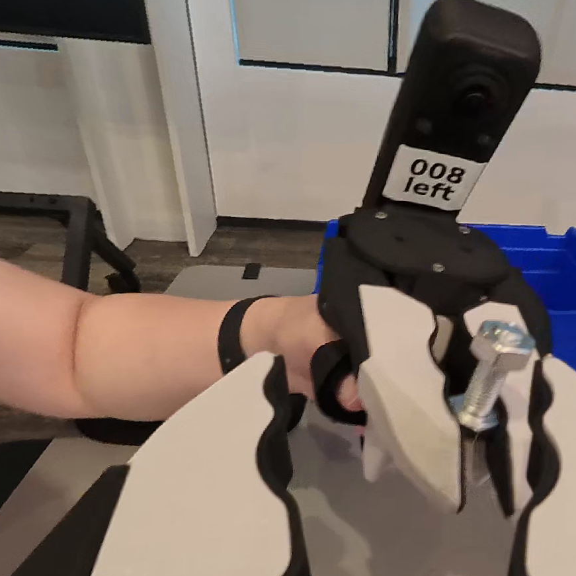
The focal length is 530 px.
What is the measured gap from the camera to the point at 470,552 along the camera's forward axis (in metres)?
0.313

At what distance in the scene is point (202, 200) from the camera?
9.453ft

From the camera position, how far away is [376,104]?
277.3 centimetres

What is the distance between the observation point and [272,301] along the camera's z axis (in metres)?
0.321

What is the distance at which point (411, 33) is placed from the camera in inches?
105.68

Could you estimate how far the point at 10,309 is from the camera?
1.294 ft

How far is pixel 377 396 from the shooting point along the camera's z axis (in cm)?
16.2

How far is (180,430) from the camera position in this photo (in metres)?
0.101

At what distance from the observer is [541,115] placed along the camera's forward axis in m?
2.639
